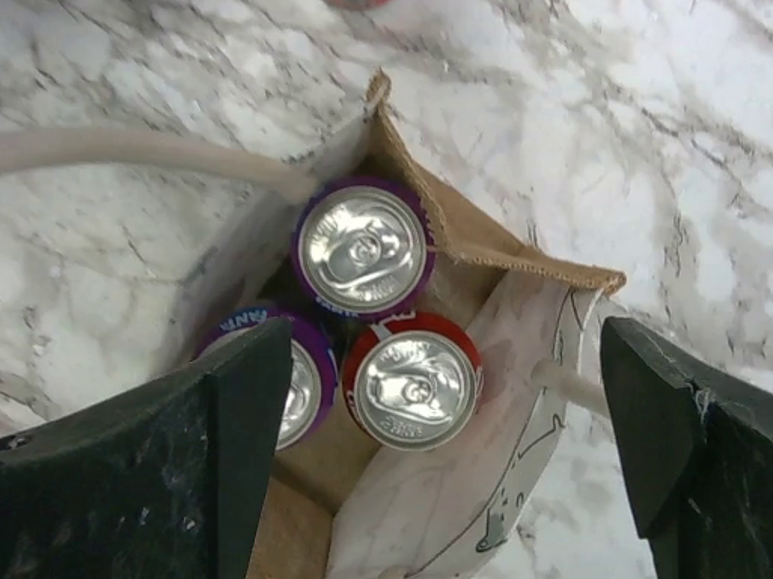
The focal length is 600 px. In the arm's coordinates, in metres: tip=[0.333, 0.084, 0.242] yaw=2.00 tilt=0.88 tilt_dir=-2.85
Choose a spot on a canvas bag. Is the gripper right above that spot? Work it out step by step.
Canvas bag: at (359, 514)
Spot straight below the gripper: (414, 293)
Error right in the picture: about -0.027 m
Error up in the picture: about -0.123 m
Picture right, in the arm's axes = (cos(yaw), sin(yaw)) = (cos(2.00), sin(2.00)) = (-0.416, 0.909)
Picture up, in the arm's axes = (-sin(yaw), cos(yaw)) = (-0.909, -0.416)
Move = error right * picture right + error up * picture up = -0.027 * (-0.416, 0.909) + (-0.123) * (-0.909, -0.416) = (0.123, 0.027) m
Goal = tip + move = (0.333, 0.084) + (0.123, 0.027) = (0.456, 0.111) m
Length of the move = sqrt(0.123^2 + 0.027^2) = 0.126 m
Lined up (within 0.02 m)? 0.126 >= 0.02, so no
